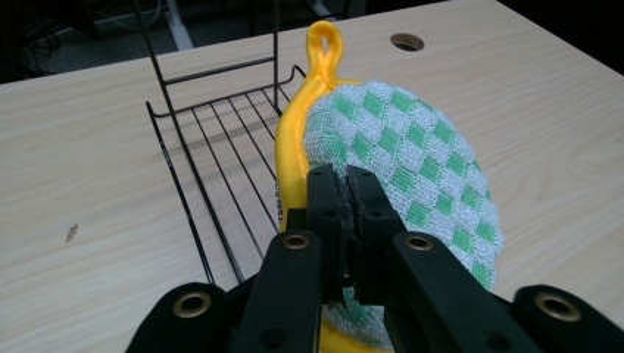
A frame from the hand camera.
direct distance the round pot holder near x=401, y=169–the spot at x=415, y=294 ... 7.3 centimetres.
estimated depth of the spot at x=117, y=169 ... 28.8 centimetres.
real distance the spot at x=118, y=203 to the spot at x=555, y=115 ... 49.3 centimetres.
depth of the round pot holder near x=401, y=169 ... 12.7 centimetres.
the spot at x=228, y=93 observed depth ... 36.4 centimetres.
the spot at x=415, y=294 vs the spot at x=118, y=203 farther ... The spot at x=118, y=203.
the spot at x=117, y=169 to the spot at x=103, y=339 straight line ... 14.4 centimetres.
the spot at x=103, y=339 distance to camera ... 20.7 centimetres.
